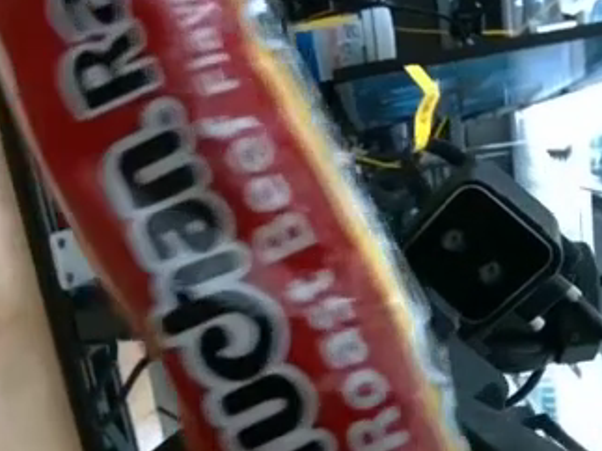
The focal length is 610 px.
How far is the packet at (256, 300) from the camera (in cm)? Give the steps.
Physical size ≈ 3.0 cm
Edges: (153, 351), (386, 237)
Apparent size = sqrt((386 - 153)^2 + (351 - 237)^2) = 259 px
Distance = focal length * physical size / apparent size = 610 * 3.0 / 259 = 7.1 cm
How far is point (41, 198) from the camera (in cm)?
52.4
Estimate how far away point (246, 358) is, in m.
0.07
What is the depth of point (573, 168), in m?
4.17
